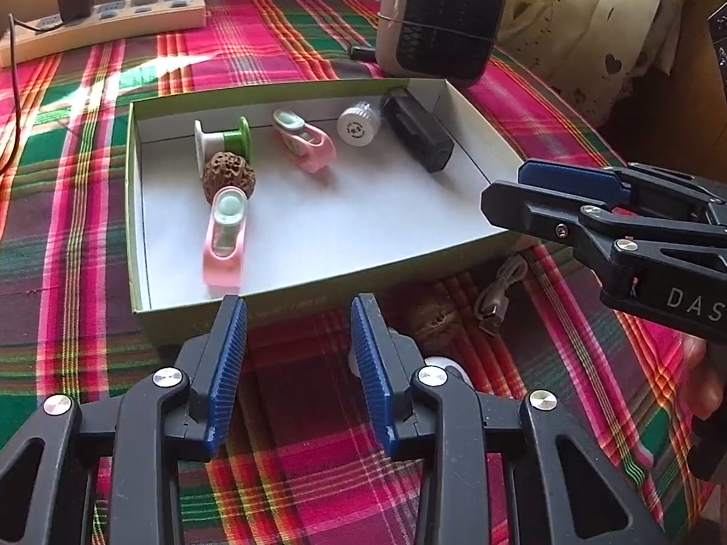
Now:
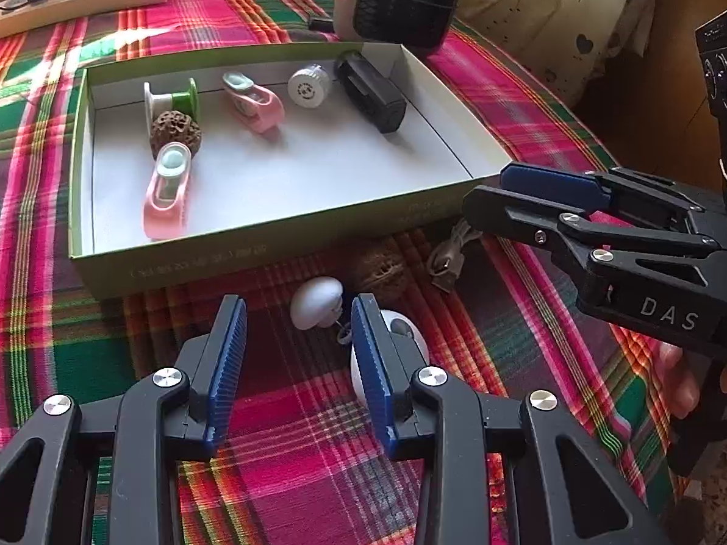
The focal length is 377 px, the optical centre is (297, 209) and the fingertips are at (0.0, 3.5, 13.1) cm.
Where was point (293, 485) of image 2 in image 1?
[346, 521]
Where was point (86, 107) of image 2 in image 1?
[134, 142]
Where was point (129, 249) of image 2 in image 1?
[194, 304]
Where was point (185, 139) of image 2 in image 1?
[240, 183]
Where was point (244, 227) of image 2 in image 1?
[307, 280]
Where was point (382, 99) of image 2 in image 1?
[431, 139]
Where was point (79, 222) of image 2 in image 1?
[133, 266]
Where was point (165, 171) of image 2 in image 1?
[223, 218]
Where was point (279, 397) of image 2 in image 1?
[335, 440]
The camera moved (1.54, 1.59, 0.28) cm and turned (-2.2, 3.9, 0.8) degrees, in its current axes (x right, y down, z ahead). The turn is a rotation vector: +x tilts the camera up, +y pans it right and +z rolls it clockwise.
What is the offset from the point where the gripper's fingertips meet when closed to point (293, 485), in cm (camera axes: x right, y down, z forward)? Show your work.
Match in image 1: (346, 521)
Lens distortion: too large to triangulate
Estimated depth: about 11.5 cm
Right of the camera: about -0.2 cm
Down from the camera: about 10.5 cm
Offset = (right, down, depth) - fingertips = (-0.2, 10.5, 11.5) - (0.0, 3.5, 13.1) = (-0.2, 7.0, -1.6) cm
If I closed now, would that point be between the fingertips? no
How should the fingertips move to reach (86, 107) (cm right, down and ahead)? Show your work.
Match in image 1: (134, 142)
Lens distortion: too large to triangulate
Estimated depth: about 19.3 cm
Right of the camera: about -12.5 cm
Down from the camera: about -6.1 cm
Offset = (right, down, depth) - fingertips = (-12.5, -6.1, 19.3) - (0.0, 3.5, 13.1) = (-12.5, -9.6, 6.2) cm
If I closed now, would that point be between the fingertips? no
